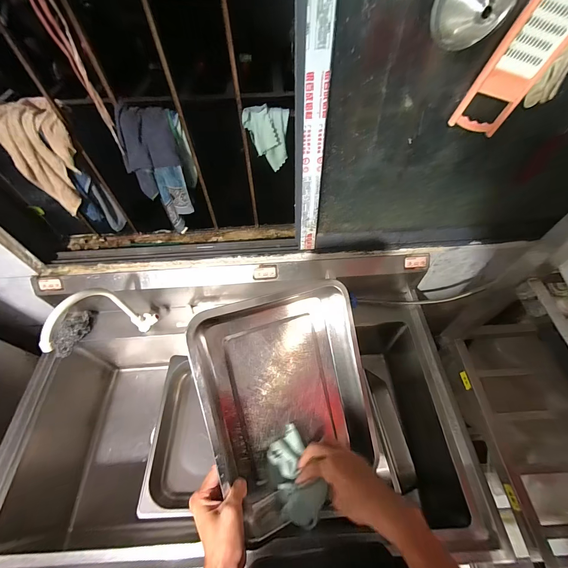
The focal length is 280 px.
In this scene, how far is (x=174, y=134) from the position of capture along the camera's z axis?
63.8cm

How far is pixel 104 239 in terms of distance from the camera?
3.007ft

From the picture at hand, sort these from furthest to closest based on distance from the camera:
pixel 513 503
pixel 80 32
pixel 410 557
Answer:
pixel 513 503, pixel 80 32, pixel 410 557

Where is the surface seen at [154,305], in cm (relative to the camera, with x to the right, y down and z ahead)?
(-43.8, 7.3, 94.0)

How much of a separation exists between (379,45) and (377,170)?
225mm

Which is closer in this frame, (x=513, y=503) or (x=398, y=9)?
(x=398, y=9)

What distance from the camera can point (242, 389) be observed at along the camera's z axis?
44.3 centimetres

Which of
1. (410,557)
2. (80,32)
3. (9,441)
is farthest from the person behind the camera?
(9,441)

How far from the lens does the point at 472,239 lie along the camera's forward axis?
800mm

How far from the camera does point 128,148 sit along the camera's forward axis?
0.651 metres

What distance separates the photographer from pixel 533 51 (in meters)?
0.452

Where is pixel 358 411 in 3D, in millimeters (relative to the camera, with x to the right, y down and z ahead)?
(131, 225, 489)

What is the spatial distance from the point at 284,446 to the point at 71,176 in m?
0.801

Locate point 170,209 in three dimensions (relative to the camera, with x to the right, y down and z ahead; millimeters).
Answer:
(-322, -213, 789)

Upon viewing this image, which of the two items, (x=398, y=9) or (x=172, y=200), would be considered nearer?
(x=398, y=9)

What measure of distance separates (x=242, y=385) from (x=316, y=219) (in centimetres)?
46.7

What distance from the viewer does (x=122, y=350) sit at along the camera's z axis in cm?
103.2

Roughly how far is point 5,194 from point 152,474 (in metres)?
0.828

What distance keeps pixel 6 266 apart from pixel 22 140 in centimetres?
40.2

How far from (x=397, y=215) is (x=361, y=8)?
17.46 inches

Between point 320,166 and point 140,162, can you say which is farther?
point 140,162

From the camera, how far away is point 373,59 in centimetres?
47.9

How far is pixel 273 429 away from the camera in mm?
461
